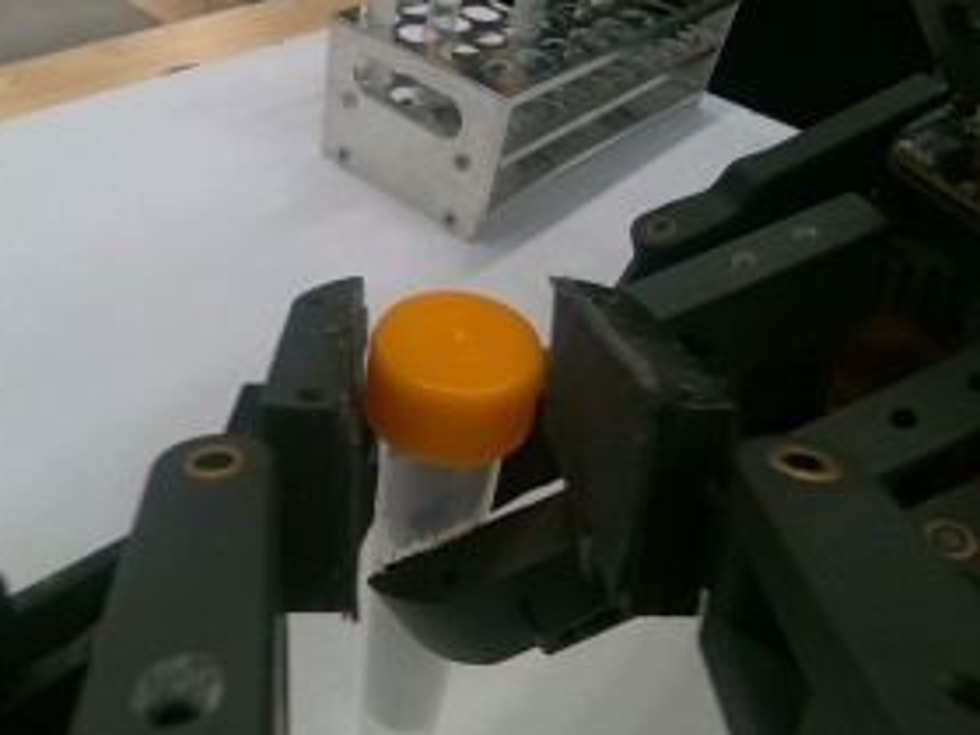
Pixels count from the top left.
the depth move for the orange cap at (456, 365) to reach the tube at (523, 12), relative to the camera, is farther
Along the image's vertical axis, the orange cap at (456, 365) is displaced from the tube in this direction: down.
